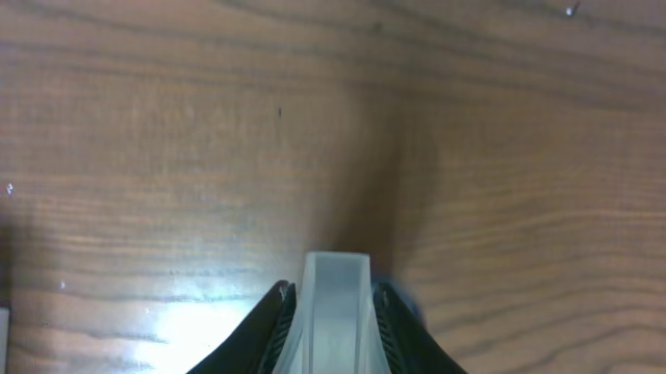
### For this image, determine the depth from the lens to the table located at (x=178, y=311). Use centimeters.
Depth: 22.5 cm.

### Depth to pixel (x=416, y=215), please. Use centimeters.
22.6 cm from the camera.

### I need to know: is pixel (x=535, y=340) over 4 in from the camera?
Yep.

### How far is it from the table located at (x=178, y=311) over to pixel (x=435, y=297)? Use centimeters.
Straight line: 17.3 cm.

